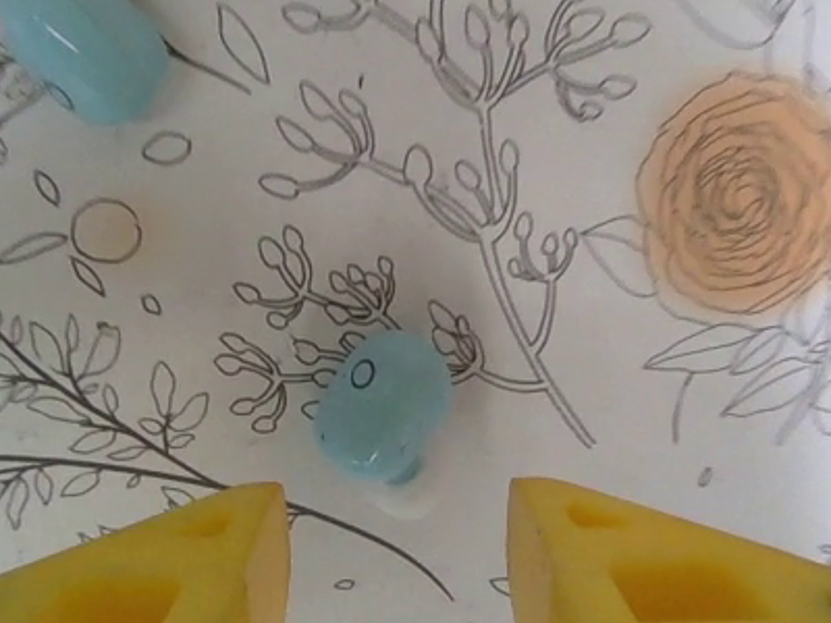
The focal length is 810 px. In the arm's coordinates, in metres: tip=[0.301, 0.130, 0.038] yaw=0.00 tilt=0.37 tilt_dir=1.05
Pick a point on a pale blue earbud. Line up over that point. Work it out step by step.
Pale blue earbud: at (73, 25)
Where the gripper would land: (378, 470)
Error right in the image ≈ -0.035 m
Error up in the image ≈ 0.057 m
Image right, in the arm's axes = (cos(yaw), sin(yaw)) = (cos(0.00), sin(0.00)) = (1.000, 0.000)
Image up, in the arm's axes = (-sin(yaw), cos(yaw)) = (0.000, 1.000)
Move = error right × image right + error up × image up = -0.035 × (1.000, 0.000) + 0.057 × (0.000, 1.000) = (-0.035, 0.057) m
New position = tip + move = (0.301, 0.130) + (-0.035, 0.057) = (0.266, 0.187) m
Length of the move = √((-0.035)² + 0.057²) = 0.067 m
Lined up already (within 0.02 m)? 0.067 ≥ 0.02, so no
